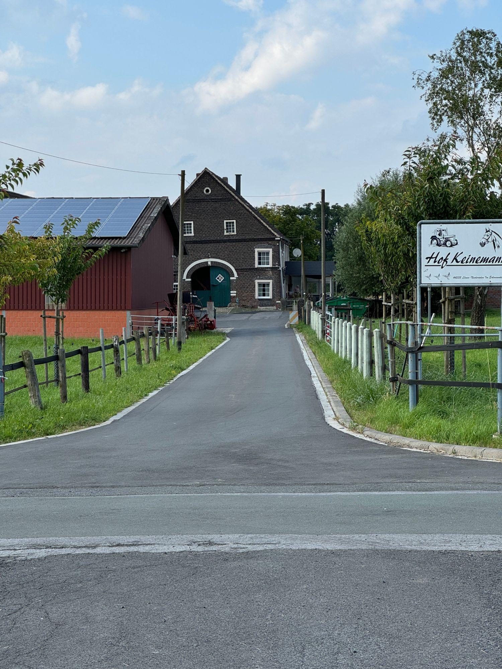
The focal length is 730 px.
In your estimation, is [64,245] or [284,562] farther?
[64,245]

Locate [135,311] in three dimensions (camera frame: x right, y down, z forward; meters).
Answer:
(-5.71, -1.15, 36.28)

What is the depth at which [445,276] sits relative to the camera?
1238 centimetres

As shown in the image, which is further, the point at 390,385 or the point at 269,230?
the point at 269,230

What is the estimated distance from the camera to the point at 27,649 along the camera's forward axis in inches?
140

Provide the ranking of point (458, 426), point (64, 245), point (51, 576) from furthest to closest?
point (64, 245) > point (458, 426) > point (51, 576)

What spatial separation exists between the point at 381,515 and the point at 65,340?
2975 cm

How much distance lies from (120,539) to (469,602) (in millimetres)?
2504

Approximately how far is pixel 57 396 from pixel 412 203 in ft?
27.4

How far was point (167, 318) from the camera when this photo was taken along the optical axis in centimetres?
3706

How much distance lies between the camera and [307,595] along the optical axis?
4.13 m

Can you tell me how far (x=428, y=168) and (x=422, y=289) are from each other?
21246 mm

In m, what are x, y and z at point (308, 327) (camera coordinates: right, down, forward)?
(3.13, -0.38, 40.16)

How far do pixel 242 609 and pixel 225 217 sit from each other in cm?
6399

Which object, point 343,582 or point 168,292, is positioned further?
point 168,292

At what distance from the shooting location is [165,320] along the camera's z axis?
37.3 m

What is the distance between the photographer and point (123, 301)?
35.4 meters

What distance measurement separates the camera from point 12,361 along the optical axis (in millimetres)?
25719

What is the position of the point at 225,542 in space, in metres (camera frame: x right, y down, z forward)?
(-0.18, 1.47, 5.15)

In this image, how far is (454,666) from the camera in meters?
3.31

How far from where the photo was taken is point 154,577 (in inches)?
177

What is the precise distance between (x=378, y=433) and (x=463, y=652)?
685cm

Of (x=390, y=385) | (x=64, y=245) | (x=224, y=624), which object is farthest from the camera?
(x=64, y=245)
